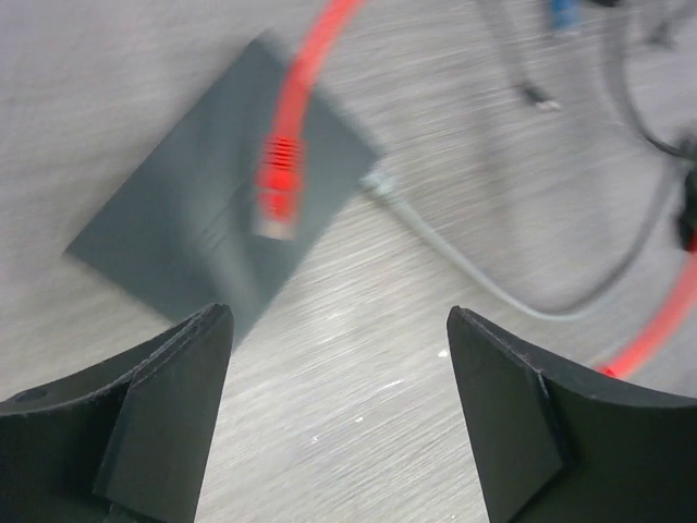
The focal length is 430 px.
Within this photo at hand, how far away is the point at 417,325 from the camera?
0.32 meters

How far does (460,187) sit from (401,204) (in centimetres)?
5.3

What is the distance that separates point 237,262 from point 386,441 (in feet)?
0.57

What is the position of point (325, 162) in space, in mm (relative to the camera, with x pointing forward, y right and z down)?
(257, -15, -61)

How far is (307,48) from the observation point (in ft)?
0.90

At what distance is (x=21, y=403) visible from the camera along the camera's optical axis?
66 millimetres

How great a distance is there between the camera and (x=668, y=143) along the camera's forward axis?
1.377ft

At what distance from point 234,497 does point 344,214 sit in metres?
0.20

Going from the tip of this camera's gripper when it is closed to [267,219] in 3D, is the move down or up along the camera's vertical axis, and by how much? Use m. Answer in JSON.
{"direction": "up", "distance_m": 0.044}

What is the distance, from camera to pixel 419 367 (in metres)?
0.32

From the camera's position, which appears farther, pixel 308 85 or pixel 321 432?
pixel 321 432

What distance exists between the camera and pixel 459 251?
0.33 metres

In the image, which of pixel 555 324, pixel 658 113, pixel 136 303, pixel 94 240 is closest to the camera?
pixel 94 240

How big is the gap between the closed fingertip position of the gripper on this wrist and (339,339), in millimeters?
148

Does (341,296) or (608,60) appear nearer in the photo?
(341,296)

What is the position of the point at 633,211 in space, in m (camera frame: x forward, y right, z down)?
(0.405, 0.271, -0.050)

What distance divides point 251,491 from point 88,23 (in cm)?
29.1

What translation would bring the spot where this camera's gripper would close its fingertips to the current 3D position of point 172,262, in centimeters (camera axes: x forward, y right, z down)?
(7.7, -9.1, -1.9)

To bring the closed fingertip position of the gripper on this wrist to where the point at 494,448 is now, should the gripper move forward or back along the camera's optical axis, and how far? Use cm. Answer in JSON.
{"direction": "back", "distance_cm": 4.4}

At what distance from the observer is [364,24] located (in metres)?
0.29

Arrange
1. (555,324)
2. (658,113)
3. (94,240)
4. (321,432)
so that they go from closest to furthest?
1. (94,240)
2. (321,432)
3. (555,324)
4. (658,113)

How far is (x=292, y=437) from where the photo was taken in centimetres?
28.4

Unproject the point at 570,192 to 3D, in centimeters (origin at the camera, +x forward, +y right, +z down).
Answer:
(37.1, 19.2, -6.2)

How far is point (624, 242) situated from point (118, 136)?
0.43 metres

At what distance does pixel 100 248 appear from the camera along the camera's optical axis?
0.699ft

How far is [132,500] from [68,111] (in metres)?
0.22

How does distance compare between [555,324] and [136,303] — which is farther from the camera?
[555,324]
